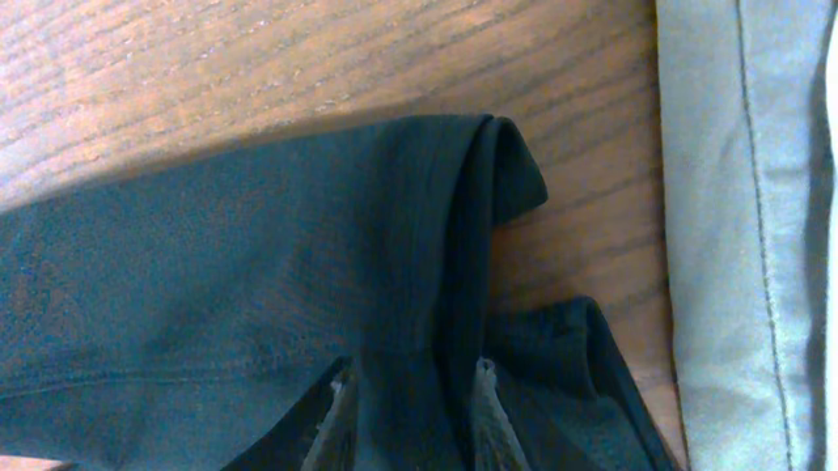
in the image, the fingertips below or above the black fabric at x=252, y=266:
below
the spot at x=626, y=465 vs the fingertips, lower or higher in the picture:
lower
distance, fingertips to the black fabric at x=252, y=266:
58 mm
